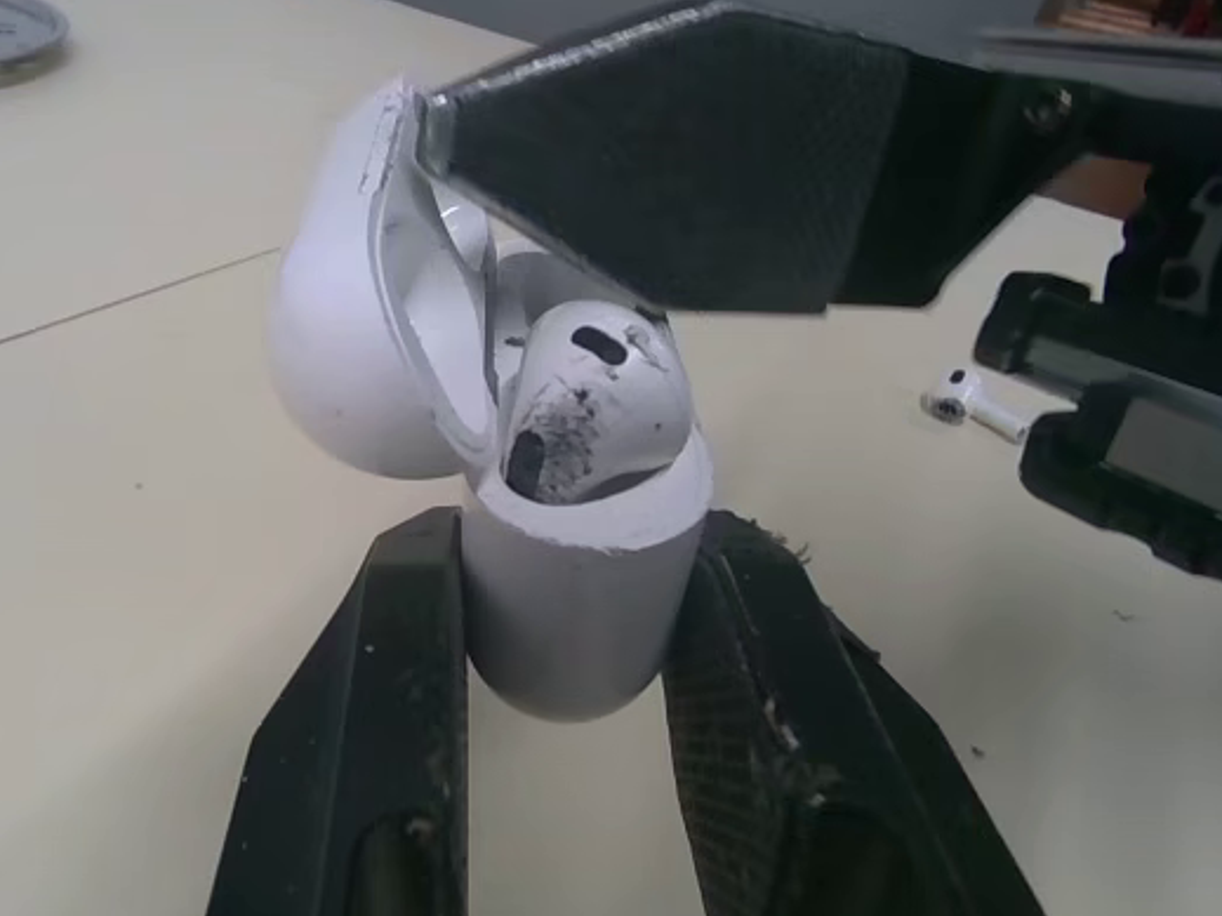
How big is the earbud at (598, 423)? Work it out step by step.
Real size ≈ 1.5 cm
Endpoints: (598, 302), (598, 498)
Size in pixels = 498 - 302 = 196 px
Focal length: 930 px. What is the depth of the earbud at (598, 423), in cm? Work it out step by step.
Distance = focal length · real size / size in pixels = 930 · 1.5 / 196 = 7.1 cm
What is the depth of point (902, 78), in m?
0.079
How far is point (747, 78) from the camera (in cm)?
7.0
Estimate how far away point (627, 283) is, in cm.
7.5
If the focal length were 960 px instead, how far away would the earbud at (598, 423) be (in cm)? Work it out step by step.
Distance = focal length · real size / size in pixels = 960 · 1.5 / 196 = 7.3 cm
